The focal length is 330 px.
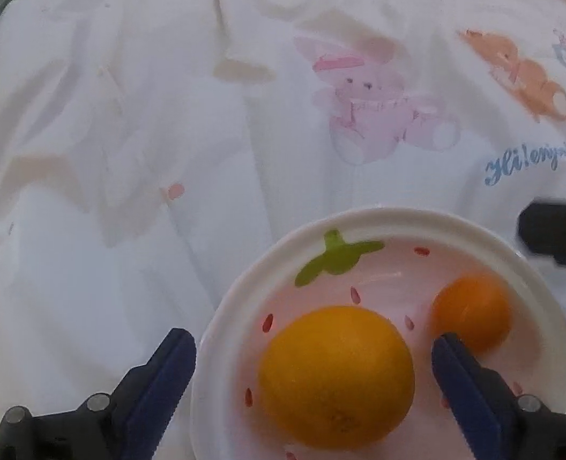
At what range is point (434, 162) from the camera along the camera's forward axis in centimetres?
20.1

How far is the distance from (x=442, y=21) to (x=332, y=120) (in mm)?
200

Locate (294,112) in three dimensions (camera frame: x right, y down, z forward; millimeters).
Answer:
(7, -81, 219)

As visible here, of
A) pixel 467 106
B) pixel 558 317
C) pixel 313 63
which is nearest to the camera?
pixel 558 317

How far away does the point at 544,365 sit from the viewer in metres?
0.13

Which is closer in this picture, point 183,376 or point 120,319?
point 183,376

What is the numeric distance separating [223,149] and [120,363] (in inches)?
5.57

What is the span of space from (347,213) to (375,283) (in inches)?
1.57

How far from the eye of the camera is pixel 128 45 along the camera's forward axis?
10.71 inches

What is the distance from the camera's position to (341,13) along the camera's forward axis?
0.926 feet

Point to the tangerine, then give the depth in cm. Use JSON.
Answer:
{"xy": [470, 312], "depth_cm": 11.8}

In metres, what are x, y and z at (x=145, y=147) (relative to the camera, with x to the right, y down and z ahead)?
(-0.097, -0.058, 0.213)

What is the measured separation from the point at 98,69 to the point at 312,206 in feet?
0.82

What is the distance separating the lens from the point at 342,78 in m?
0.24

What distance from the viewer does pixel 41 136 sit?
207 millimetres

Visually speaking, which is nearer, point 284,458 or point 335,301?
point 284,458

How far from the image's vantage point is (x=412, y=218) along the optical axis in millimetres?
167

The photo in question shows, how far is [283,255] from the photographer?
0.16 meters
